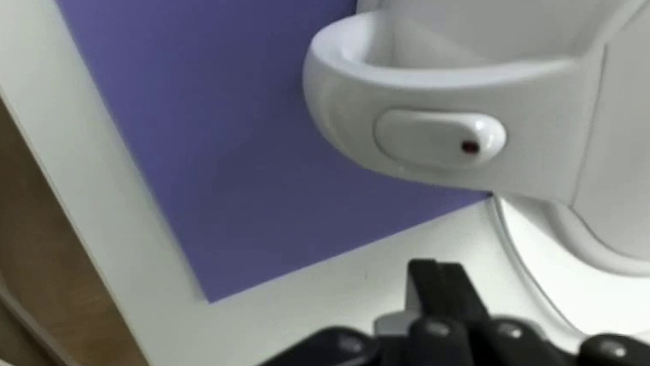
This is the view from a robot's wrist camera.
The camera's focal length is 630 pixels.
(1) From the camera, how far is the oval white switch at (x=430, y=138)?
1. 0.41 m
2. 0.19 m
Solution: 2
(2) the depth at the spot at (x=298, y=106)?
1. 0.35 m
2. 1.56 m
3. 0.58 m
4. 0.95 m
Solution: 1
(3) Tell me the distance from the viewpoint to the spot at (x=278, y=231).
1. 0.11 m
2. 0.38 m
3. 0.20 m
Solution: 2
